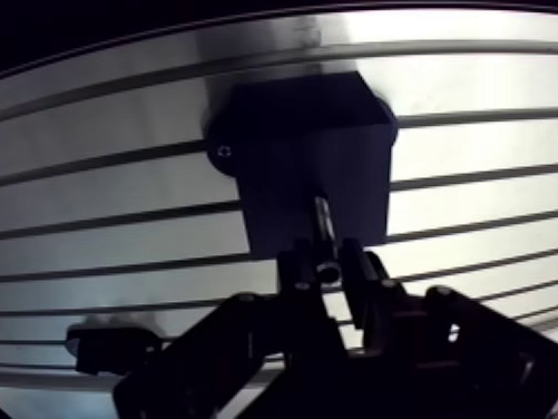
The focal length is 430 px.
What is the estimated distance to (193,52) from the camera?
0.226 metres

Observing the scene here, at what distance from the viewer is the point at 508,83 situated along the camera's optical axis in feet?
0.805

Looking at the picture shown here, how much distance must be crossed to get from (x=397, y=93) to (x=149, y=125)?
0.153 metres

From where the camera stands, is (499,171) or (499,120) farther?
(499,171)

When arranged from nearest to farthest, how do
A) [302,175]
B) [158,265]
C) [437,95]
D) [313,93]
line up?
[302,175], [313,93], [437,95], [158,265]

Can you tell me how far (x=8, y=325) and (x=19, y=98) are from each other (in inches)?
10.60

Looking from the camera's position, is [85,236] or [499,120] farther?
[85,236]

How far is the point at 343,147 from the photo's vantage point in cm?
18.9

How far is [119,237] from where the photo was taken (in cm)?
30.6

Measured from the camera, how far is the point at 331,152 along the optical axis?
190 mm

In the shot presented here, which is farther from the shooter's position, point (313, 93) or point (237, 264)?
point (237, 264)

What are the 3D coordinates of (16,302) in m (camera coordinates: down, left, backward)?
(0.090, 0.252, -0.349)

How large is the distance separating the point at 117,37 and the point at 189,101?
0.059 m

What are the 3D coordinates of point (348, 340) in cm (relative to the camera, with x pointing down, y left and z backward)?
(12.8, -6.9, -40.4)

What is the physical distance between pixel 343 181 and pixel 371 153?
0.063 feet

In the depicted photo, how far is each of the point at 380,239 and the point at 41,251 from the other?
0.262 metres

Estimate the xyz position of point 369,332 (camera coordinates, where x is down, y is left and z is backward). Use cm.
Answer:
(4.2, -3.1, -14.0)

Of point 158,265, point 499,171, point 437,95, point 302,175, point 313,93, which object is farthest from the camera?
point 158,265

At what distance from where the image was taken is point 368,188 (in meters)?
0.203

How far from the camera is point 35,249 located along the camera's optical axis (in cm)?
30.8

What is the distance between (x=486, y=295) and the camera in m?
0.386

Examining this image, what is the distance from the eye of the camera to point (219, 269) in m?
0.332

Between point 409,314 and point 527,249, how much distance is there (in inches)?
11.88
